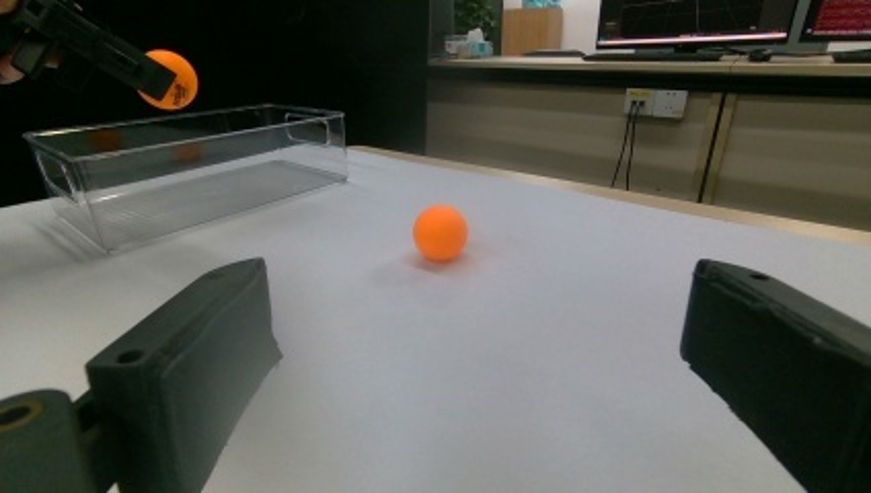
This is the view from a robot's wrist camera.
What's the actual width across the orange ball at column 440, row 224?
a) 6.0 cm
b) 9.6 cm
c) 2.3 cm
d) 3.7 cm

d)

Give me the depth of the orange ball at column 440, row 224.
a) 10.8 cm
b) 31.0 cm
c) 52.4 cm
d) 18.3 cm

b)

